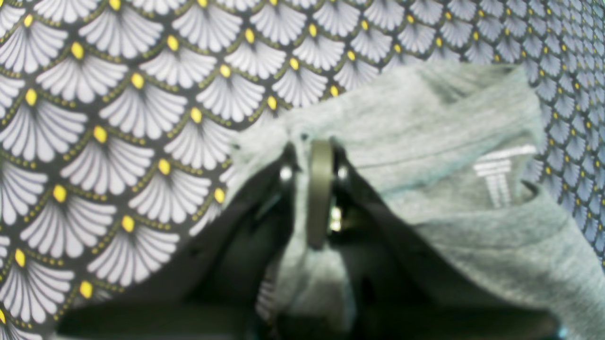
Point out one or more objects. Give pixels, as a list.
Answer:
- T-shirt [426,156]

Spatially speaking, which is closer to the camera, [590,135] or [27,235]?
[27,235]

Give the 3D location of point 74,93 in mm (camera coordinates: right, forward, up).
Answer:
(-92, 100, 31)

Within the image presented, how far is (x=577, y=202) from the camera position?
223 millimetres

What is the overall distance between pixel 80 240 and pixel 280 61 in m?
0.120

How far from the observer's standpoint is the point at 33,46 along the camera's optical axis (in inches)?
3.91

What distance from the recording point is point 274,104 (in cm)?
13.3

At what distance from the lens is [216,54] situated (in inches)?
4.94

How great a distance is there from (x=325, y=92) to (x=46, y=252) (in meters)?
0.141

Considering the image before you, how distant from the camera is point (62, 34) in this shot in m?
0.103

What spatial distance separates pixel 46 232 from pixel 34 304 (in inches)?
1.01

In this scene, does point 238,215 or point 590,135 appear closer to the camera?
point 238,215

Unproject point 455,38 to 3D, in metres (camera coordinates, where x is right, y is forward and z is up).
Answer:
(0.110, 0.190, 0.100)

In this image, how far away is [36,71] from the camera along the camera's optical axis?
9.8 centimetres

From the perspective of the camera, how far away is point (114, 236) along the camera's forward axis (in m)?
0.103

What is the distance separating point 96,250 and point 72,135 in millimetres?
46

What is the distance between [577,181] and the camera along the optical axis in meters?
0.226

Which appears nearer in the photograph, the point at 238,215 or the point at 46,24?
the point at 238,215
